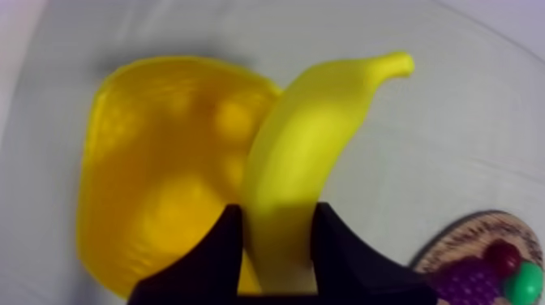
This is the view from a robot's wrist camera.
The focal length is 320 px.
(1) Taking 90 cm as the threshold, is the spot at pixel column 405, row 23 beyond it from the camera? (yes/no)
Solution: No
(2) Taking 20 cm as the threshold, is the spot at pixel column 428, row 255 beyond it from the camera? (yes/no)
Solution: Yes
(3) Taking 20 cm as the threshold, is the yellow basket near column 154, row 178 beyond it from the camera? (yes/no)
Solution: Yes
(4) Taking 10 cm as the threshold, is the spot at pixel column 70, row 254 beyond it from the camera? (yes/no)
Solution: Yes
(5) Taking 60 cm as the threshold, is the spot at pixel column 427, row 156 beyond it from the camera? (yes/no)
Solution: No
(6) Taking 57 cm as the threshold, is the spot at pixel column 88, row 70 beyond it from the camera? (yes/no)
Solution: No
